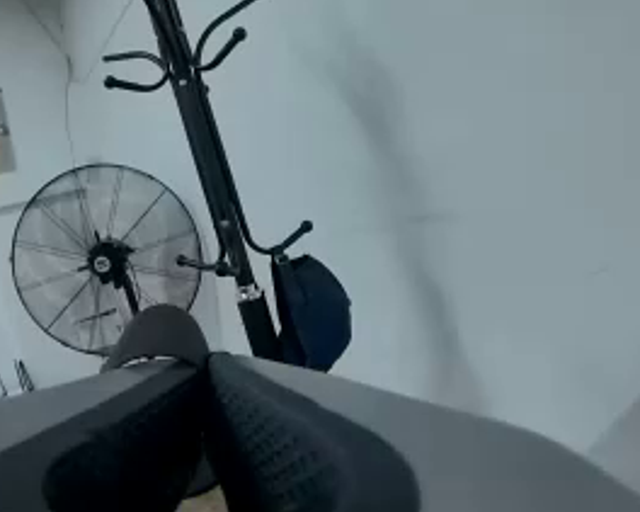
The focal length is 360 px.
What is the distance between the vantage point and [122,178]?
1.38 meters

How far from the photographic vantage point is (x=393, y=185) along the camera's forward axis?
3.038 ft

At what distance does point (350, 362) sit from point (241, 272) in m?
0.69

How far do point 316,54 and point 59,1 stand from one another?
2.47 meters

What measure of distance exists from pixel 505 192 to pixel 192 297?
4.177 ft

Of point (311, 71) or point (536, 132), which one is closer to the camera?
point (536, 132)

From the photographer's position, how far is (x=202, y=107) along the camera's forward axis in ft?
1.96

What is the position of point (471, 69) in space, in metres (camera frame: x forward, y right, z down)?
(0.721, 0.337, -0.368)

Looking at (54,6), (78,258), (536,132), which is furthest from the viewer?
(54,6)

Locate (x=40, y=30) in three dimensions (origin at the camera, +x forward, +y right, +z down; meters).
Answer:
(1.892, -2.081, -1.704)

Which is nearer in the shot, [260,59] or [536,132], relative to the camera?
[536,132]

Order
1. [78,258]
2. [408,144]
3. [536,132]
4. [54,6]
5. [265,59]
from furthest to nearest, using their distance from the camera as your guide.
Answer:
[54,6], [78,258], [265,59], [408,144], [536,132]

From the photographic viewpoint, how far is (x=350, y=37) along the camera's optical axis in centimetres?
83.8

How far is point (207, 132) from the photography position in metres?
0.61

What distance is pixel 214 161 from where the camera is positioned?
24.30 inches

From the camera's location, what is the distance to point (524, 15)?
61.7cm

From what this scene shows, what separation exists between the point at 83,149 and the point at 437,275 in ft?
7.73

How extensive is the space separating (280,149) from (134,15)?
3.756 feet

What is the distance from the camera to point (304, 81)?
0.97 m

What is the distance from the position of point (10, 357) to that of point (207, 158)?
2399mm

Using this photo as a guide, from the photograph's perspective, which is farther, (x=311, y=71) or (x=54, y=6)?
(x=54, y=6)

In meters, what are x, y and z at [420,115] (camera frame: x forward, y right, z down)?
(0.823, 0.241, -0.308)

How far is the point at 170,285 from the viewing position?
5.112 feet
